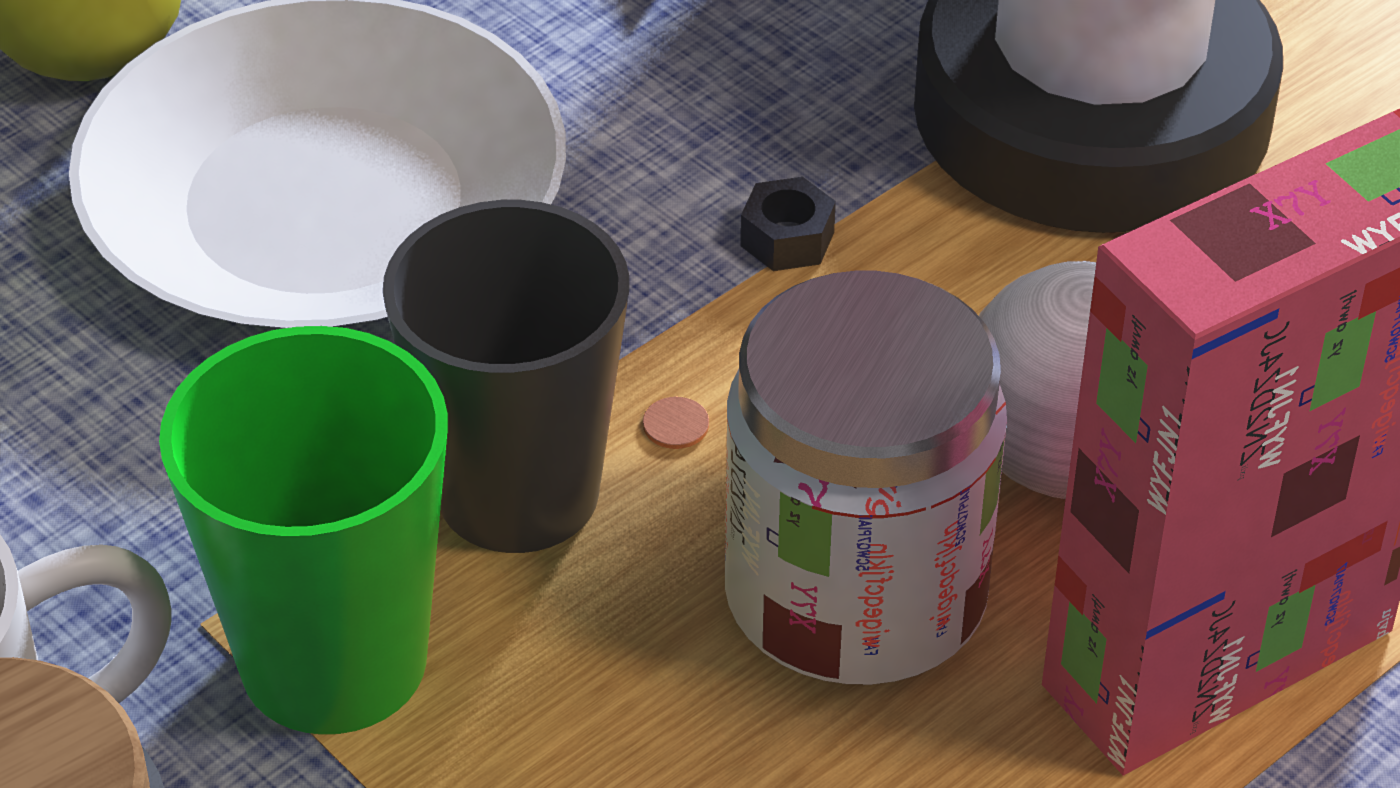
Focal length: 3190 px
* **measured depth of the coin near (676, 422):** 92cm.
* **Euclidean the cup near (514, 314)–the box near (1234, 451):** 22cm.
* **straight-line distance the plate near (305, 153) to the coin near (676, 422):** 16cm.
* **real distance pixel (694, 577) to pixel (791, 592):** 6cm.
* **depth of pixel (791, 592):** 83cm.
